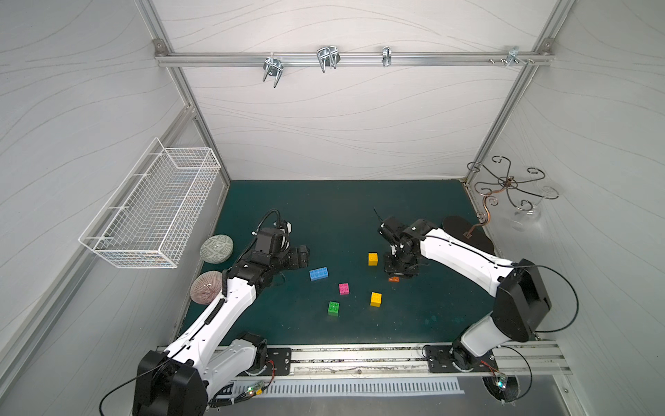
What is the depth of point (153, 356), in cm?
40.7
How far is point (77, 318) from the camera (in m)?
0.543
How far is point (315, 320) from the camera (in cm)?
83.8
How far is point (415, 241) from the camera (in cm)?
58.8
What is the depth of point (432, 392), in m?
0.704
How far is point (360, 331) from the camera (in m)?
0.807
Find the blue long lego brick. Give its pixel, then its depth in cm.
(316, 274), 91.6 cm
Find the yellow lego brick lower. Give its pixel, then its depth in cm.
(376, 298), 83.5 cm
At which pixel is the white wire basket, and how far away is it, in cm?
(146, 220), 69.3 cm
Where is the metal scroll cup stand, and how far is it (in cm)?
(493, 189), 81.6 cm
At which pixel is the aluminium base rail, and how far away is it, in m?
(521, 360), 0.683 m
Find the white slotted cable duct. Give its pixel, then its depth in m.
(237, 388), 0.710 m
